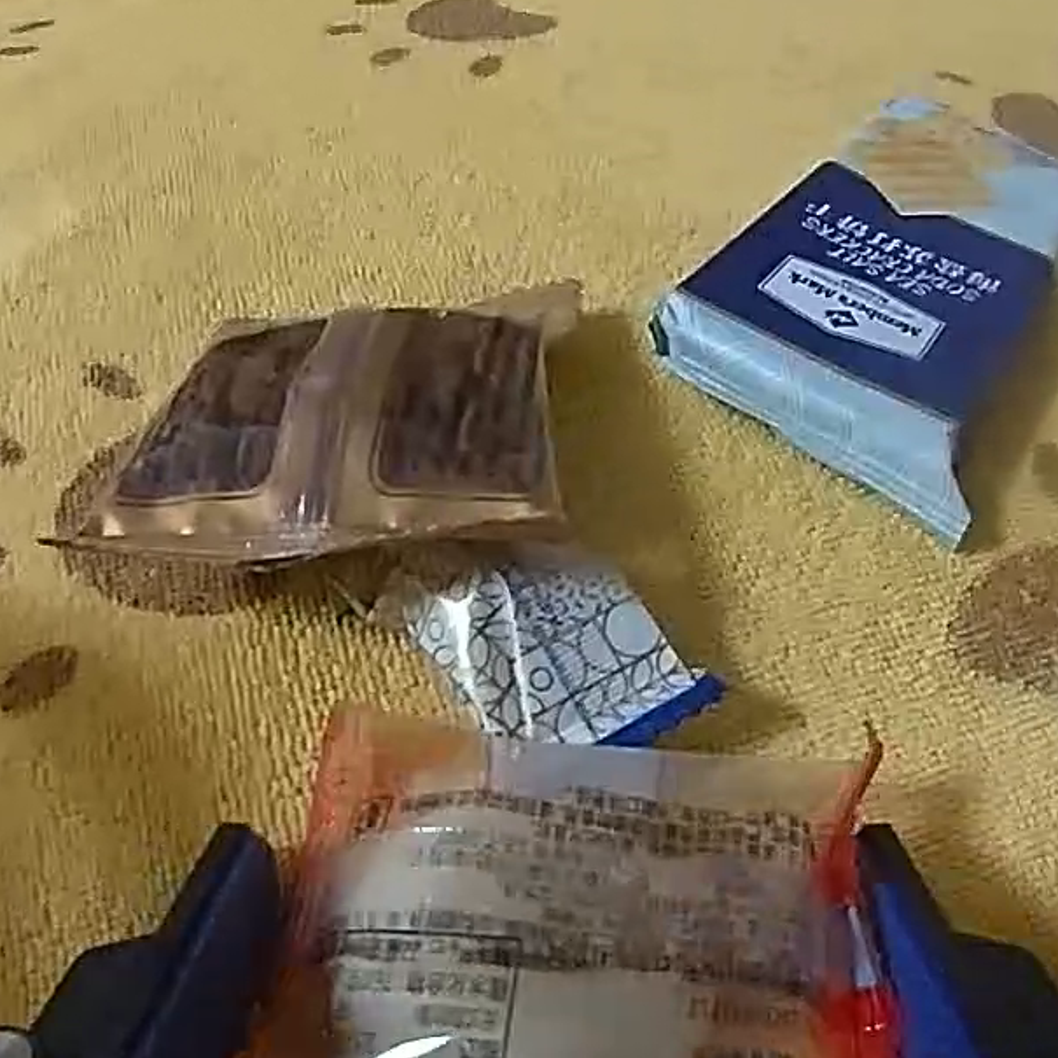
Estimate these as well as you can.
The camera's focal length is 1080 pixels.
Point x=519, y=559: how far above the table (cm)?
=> 1.6 cm
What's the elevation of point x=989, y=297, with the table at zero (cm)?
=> 1.6 cm
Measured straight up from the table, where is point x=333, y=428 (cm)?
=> 2.4 cm
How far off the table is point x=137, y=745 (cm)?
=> 0.0 cm
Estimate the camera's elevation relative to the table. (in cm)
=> 12.0 cm
